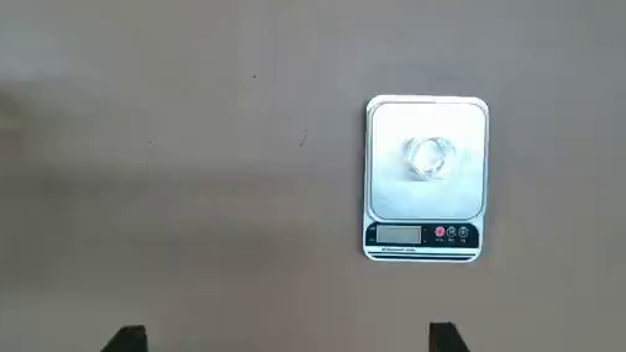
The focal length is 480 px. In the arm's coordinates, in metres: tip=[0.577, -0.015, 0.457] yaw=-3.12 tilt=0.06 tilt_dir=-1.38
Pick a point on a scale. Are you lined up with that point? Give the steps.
Scale: pixel (425, 169)
Spot straight below the gripper: (316, 180)
Error right in the picture ≈ 0.128 m
Error up in the picture ≈ 0.016 m
Picture right, in the arm's axes = (cos(yaw), sin(yaw)) = (cos(-3.12), sin(-3.12)) = (-1.000, -0.022)
Picture up, in the arm's axes = (-sin(yaw), cos(yaw)) = (0.022, -1.000)
Move = error right × picture right + error up × picture up = 0.128 × (-1.000, -0.022) + 0.016 × (0.022, -1.000) = (-0.128, -0.019) m
Goal = tip + move = (0.577, -0.015) + (-0.128, -0.019) = (0.449, -0.034) m
Distance to move = √((-0.128)² + (-0.019)²) = 0.129 m
Lined up (within 0.02 m)? 0.129 ≥ 0.02, so no
